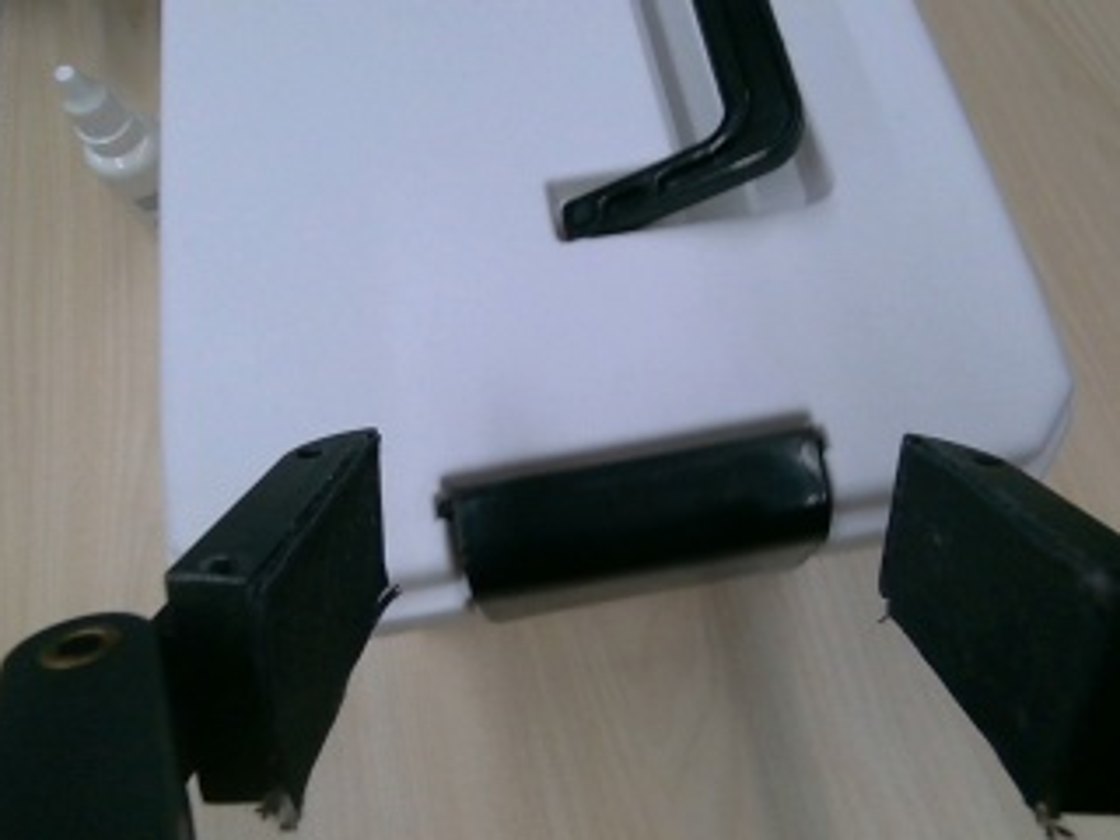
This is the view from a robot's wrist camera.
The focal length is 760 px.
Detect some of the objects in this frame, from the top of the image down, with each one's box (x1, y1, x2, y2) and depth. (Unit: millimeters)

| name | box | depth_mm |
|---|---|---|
| white plastic case | [161, 0, 1071, 623] | 158 |
| small white bottle | [52, 66, 161, 224] | 272 |

